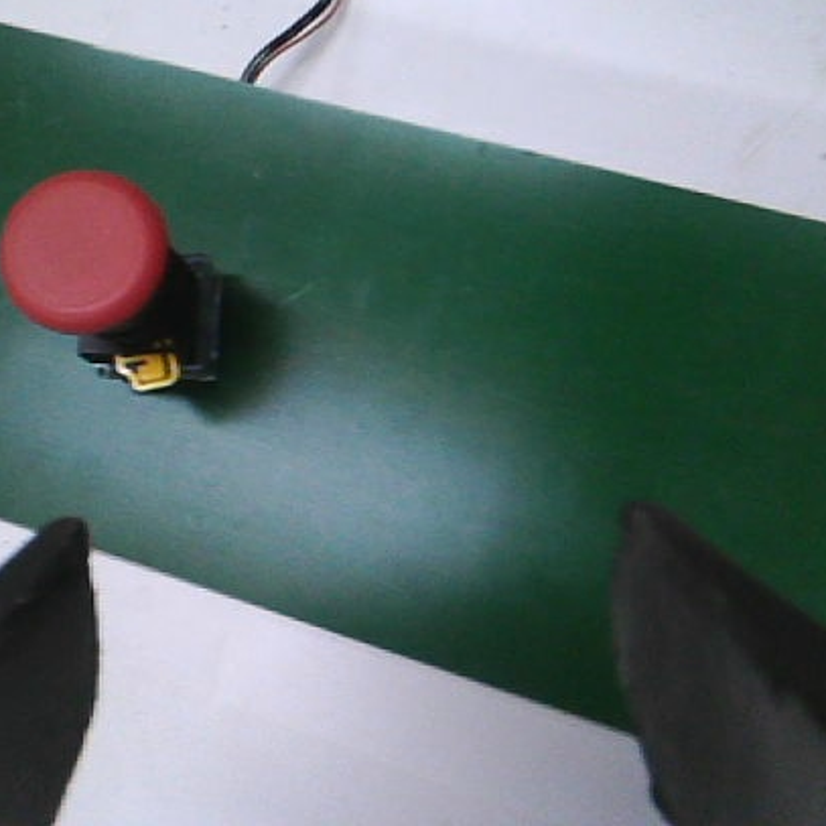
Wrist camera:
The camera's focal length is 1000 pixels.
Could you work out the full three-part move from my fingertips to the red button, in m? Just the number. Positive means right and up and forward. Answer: -0.06, 0.01, 0.11
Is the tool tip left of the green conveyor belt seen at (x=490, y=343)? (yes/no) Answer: yes
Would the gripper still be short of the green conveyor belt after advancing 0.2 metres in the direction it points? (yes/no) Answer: no
